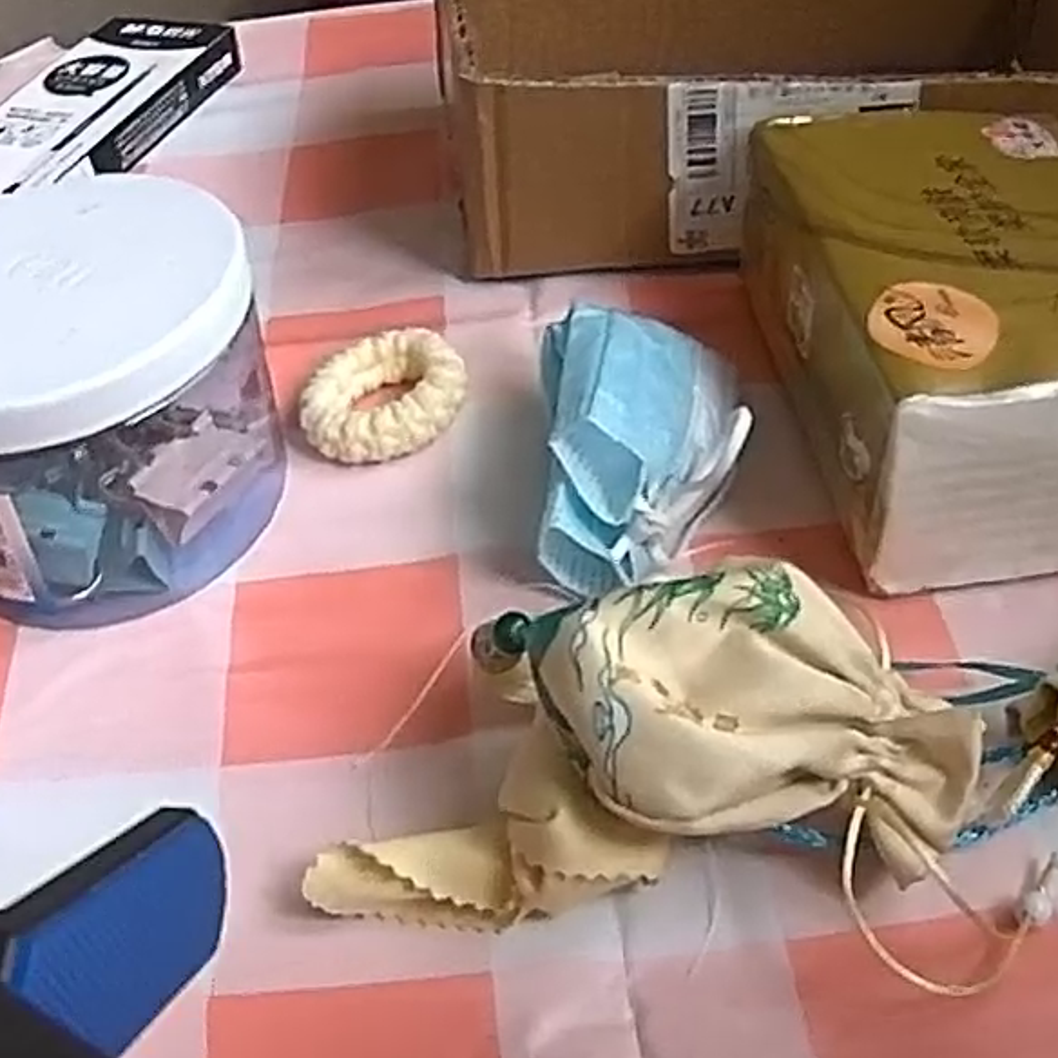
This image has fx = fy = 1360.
Is the cream scrunchie too wide to fit between the fingers when they open to 7 centimetres? No.
Looking at the frame, which way is the cream drawstring pouch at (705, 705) from the white-lidded jar, up or down? down
Relative to the cream scrunchie, which way is the white-lidded jar in the photo: right or left? left
In this wrist-camera image, is the cream drawstring pouch closer to the camera than the cream scrunchie or farther from it? closer
Look at the cream scrunchie: is the cream drawstring pouch to its left or its right in the photo? right
The cardboard box at (575, 133) is where the white-lidded jar has to end up. Which way does it move, left or right? right
If the cream drawstring pouch stays put, does the cardboard box at (575, 133) need a nudge closer to the camera or farther from the camera to meet it? closer
